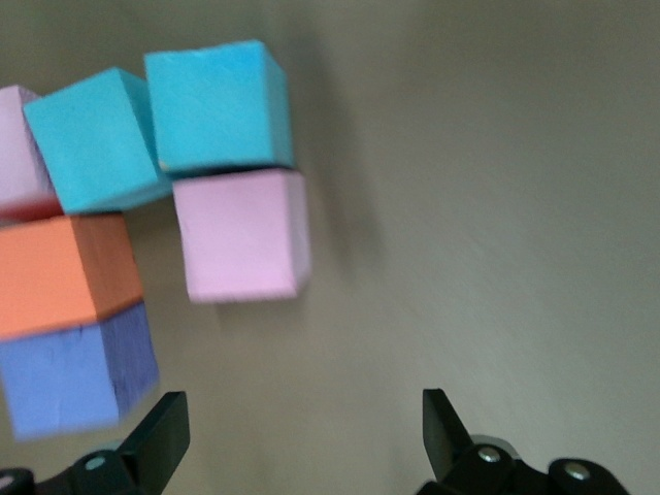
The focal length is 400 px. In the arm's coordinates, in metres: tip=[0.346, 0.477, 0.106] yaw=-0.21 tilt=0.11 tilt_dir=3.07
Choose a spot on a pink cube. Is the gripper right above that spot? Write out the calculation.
Pink cube: pixel (242, 234)
Going straight down, the gripper lands at: (332, 315)
Gap right in the image ~ -0.041 m
Gap up in the image ~ 0.061 m
Image right, in the arm's axes = (cos(yaw), sin(yaw)) = (cos(-0.21), sin(-0.21)) = (0.978, -0.208)
Image up, in the arm's axes = (-sin(yaw), cos(yaw)) = (0.208, 0.978)
Move = gap right * image right + gap up * image up = -0.041 * (0.978, -0.208) + 0.061 * (0.208, 0.978) = (-0.027, 0.068) m
New position = tip + move = (0.346, 0.477) + (-0.027, 0.068) = (0.319, 0.545) m
Length of the move = sqrt((-0.027)**2 + 0.068**2) = 0.073 m
Lined up (within 0.02 m)? 0.073 >= 0.02, so no
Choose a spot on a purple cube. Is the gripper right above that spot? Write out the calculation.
Purple cube: pixel (72, 377)
Going straight down, the gripper lands at: (332, 315)
Gap right in the image ~ -0.147 m
Gap up in the image ~ -0.022 m
Image right, in the arm's axes = (cos(yaw), sin(yaw)) = (cos(-0.21), sin(-0.21)) = (0.978, -0.208)
Image up, in the arm's axes = (-sin(yaw), cos(yaw)) = (0.208, 0.978)
Move = gap right * image right + gap up * image up = -0.147 * (0.978, -0.208) + (-0.022) * (0.208, 0.978) = (-0.148, 0.009) m
New position = tip + move = (0.346, 0.477) + (-0.148, 0.009) = (0.198, 0.486) m
Length of the move = sqrt((-0.148)**2 + 0.009**2) = 0.148 m
Lined up (within 0.02 m)? 0.148 >= 0.02, so no
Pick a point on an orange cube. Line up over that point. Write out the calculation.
Orange cube: pixel (61, 272)
Going straight down, the gripper lands at: (332, 315)
Gap right in the image ~ -0.146 m
Gap up in the image ~ 0.041 m
Image right, in the arm's axes = (cos(yaw), sin(yaw)) = (cos(-0.21), sin(-0.21)) = (0.978, -0.208)
Image up, in the arm's axes = (-sin(yaw), cos(yaw)) = (0.208, 0.978)
Move = gap right * image right + gap up * image up = -0.146 * (0.978, -0.208) + 0.041 * (0.208, 0.978) = (-0.134, 0.070) m
New position = tip + move = (0.346, 0.477) + (-0.134, 0.070) = (0.212, 0.547) m
Length of the move = sqrt((-0.134)**2 + 0.070**2) = 0.151 m
Lined up before the move (within 0.02 m)? 0.151 >= 0.02, so no
